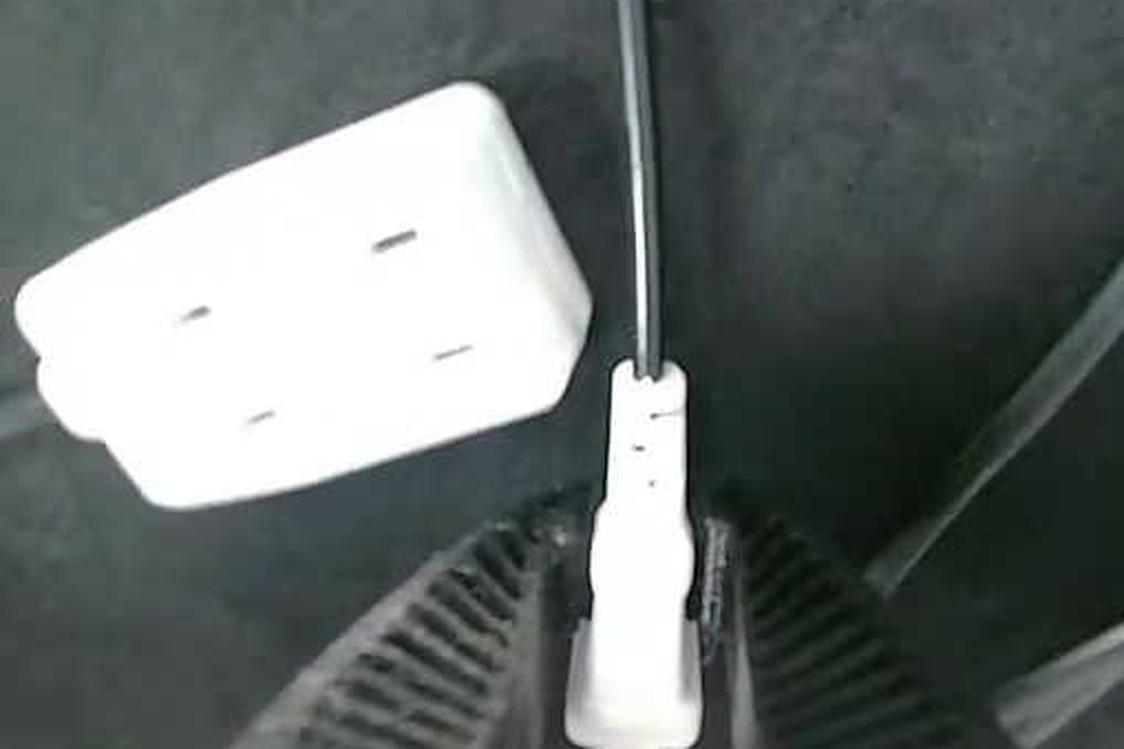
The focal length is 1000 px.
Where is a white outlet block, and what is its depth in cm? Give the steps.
Position in the image: (365, 297)
Edge pixels: (63, 421), (555, 224)
Size in the image = √((555 - 63)² + (421 - 224)²) = 530 px
Physical size ≈ 5.4 cm
Depth = focal length · physical size / size in the image = 1000 · 5.4 / 530 = 10.2 cm
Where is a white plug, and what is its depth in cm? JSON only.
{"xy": [634, 661], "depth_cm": 11.4}
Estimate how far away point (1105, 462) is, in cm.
12.1
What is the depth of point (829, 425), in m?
0.120
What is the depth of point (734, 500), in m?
0.123
